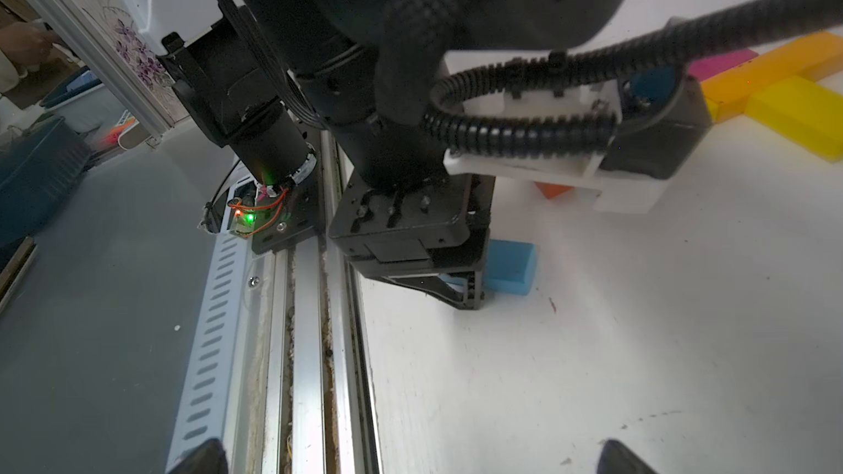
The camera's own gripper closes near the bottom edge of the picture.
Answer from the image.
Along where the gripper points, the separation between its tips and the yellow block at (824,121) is 16 centimeters.
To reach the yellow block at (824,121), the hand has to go right.
